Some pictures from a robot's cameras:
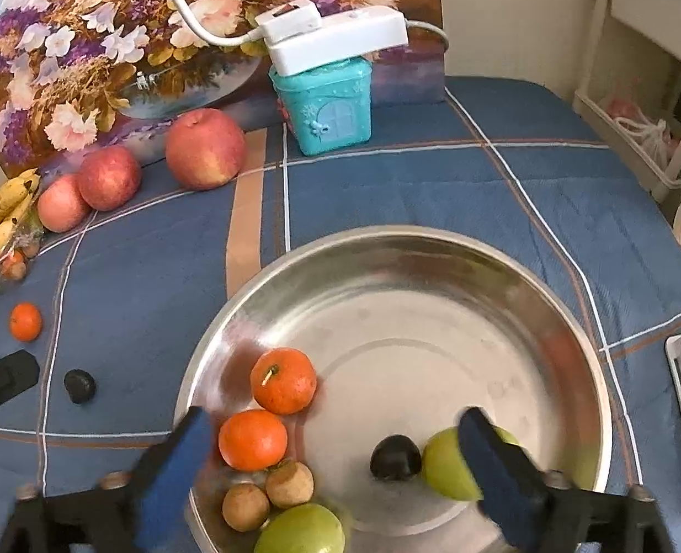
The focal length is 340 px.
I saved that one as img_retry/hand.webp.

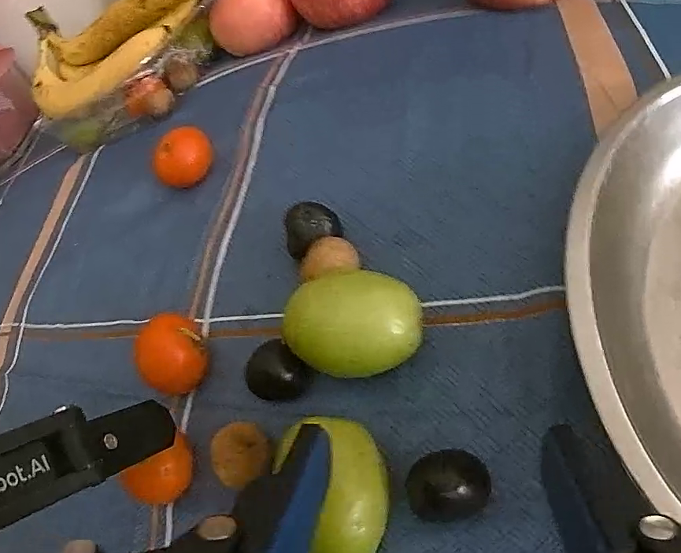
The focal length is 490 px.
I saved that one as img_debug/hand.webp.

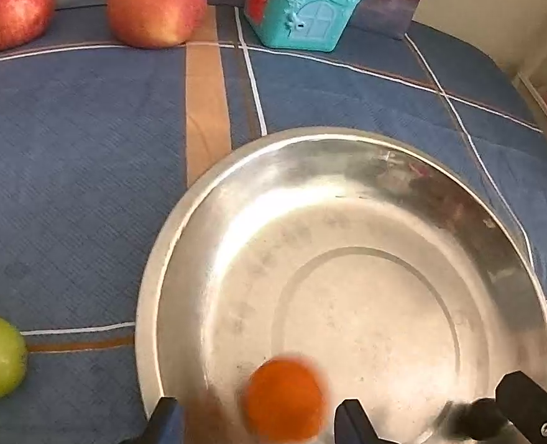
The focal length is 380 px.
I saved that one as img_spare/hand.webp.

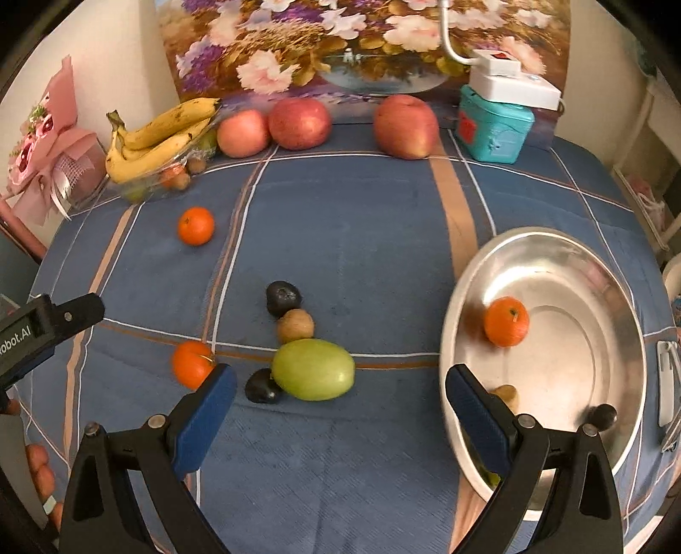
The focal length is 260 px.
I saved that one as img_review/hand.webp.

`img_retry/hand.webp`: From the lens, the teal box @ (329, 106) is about twenty-six centimetres away.
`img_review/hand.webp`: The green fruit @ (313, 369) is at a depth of fourteen centimetres.
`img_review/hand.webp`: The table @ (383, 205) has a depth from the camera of twenty-two centimetres.
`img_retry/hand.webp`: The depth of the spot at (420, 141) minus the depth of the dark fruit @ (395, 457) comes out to sixteen centimetres.
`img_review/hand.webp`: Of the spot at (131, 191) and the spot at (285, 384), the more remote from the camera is the spot at (131, 191).
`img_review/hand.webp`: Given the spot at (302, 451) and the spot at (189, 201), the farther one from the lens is the spot at (189, 201).
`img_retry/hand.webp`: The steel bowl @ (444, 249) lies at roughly nineteen centimetres from the camera.
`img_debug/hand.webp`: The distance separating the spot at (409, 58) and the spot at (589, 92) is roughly twelve centimetres.
